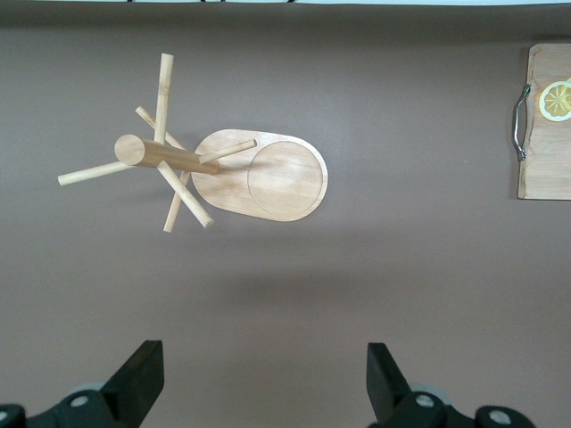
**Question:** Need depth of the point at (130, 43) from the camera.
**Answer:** ~0.530 m

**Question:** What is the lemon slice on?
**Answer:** The lemon slice is on the wooden board with the metal handle.

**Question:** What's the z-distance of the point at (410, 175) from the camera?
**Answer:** ~0.549 m

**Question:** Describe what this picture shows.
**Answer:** A wooden rack with pegs stands by an oval wooden tray on a grey surface, with a wooden board bearing a lemon slice at the right edge and two black gripper fingers at the bottom.

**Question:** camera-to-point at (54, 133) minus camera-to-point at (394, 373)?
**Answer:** ~0.424 m

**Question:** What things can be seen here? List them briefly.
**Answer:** Wooden peg rack, oval wooden tray, wooden board with metal handle, lemon slice, black gripper fingers

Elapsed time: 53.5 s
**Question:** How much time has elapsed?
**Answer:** The elapsed time is 53.5 s.

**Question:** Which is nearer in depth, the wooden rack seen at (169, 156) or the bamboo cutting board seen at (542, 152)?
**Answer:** the wooden rack

